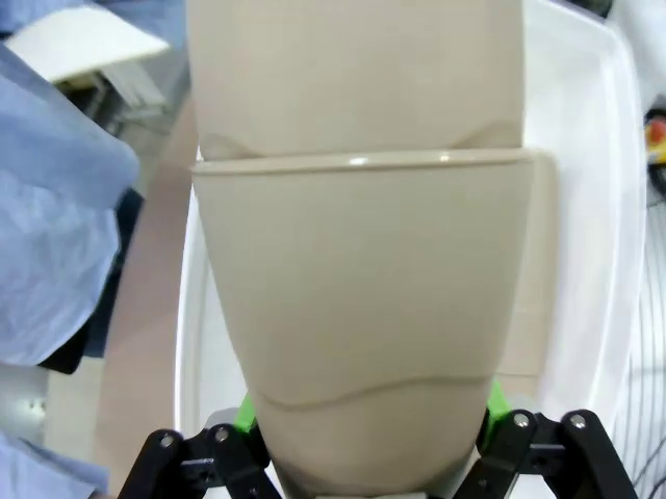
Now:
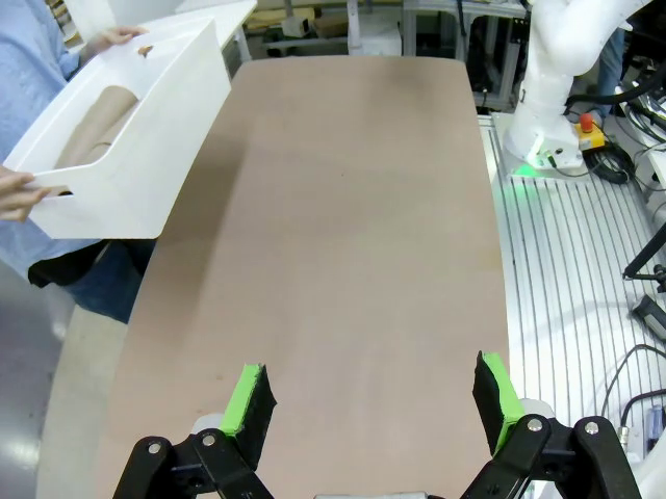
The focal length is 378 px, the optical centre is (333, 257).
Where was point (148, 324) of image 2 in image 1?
[115, 426]
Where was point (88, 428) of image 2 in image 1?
[89, 426]
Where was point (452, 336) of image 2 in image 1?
hidden
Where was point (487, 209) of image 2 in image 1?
[546, 283]
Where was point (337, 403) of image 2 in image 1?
out of view
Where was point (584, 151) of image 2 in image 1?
[647, 163]
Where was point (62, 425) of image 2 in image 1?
[63, 422]
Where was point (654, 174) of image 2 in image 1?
out of view
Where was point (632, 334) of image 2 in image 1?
out of view
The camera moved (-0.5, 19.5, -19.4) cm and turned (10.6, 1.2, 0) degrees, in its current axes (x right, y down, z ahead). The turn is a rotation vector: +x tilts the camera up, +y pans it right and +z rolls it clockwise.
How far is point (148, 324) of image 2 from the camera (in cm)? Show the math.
In image 1: (115, 426)
Lens distortion: too large to triangulate
Depth ≈ 55.9 cm
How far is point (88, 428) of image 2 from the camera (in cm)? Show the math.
In image 1: (89, 426)
Lens distortion: too large to triangulate
Depth ≈ 127.8 cm
